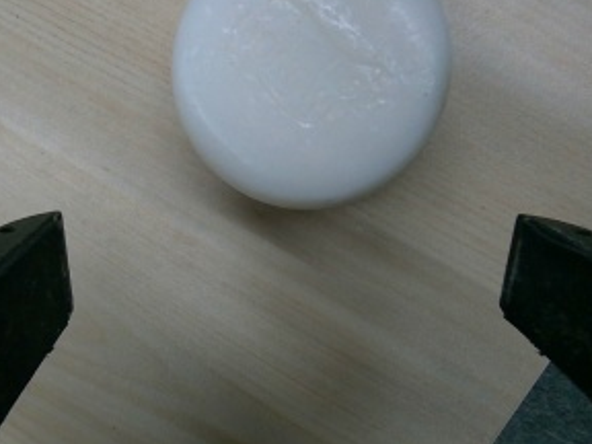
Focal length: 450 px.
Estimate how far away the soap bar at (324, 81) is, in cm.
10.2
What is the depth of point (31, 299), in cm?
7.6
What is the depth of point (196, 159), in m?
0.142
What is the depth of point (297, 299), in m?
0.142
